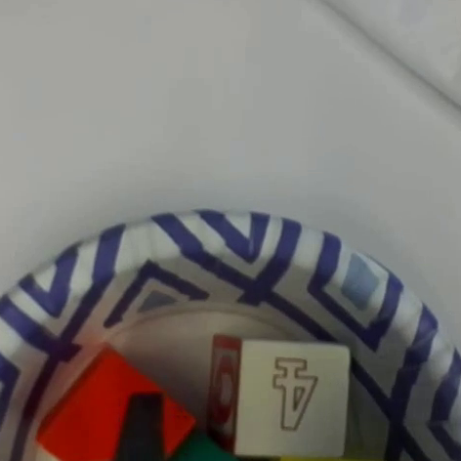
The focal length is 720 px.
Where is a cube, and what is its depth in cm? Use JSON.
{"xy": [276, 407], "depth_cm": 20.3}
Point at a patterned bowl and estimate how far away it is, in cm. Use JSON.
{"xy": [181, 275], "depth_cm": 19.5}
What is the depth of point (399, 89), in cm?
23.3
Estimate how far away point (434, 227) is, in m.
0.238
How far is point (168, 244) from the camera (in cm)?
18.3
